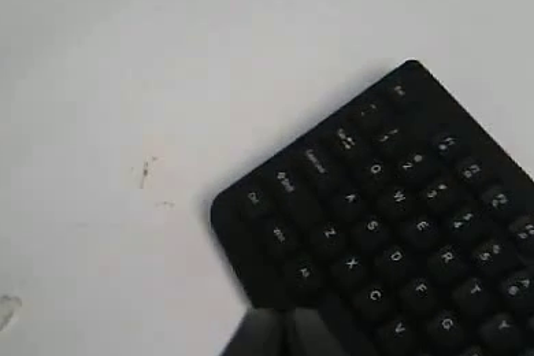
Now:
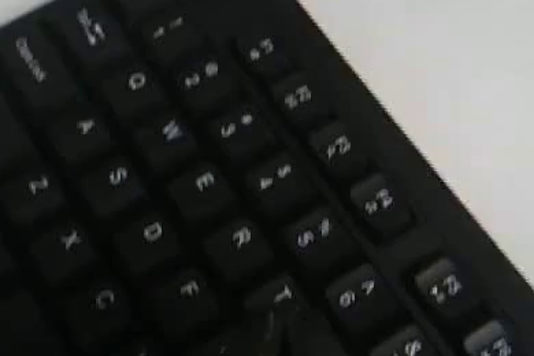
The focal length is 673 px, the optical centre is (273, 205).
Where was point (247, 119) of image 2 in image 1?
[442, 187]
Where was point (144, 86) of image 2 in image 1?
[380, 171]
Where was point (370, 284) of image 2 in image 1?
[526, 281]
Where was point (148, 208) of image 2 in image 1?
[392, 243]
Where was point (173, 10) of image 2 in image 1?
[391, 124]
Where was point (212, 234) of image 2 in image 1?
[430, 256]
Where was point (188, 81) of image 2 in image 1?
[405, 166]
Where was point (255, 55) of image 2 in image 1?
[443, 147]
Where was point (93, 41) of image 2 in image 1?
[348, 147]
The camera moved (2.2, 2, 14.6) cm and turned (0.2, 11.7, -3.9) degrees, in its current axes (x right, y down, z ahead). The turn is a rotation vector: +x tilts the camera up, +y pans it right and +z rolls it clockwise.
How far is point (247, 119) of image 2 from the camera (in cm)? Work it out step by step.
Match in image 1: (442, 187)
Lens distortion: small
Corrected for the turn = (442, 187) rotated by (-0.2, -11.7, 3.9) degrees = (302, 196)
Disparity in y = 196 − 119 = 77 px
Pixels from centre = 196 − 205 = -9 px
Depth = (focal length × move down − pixels from centre × move ahead) / disparity = (673 × 2 − (-9) × 14.6) / 77 = (1346 − (-131.4)) / 77 = 1477.4 / 77 = 19.2 cm
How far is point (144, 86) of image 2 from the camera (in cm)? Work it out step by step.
Match in image 1: (380, 171)
Lens distortion: small
Corrected for the turn = (380, 171) rotated by (-0.2, -11.7, 3.9) degrees = (244, 176)
Disparity in x = 244 − 144 = 100 px
Pixels from centre = 244 − 273 = -29 px
Depth = (focal length × move right − pixels from centre × move ahead) / disparity = (673 × 2.2 − (-29) × 14.6) / 100 = (1480.6 − (-423.4)) / 100 = 1904 / 100 = 19.0 cm
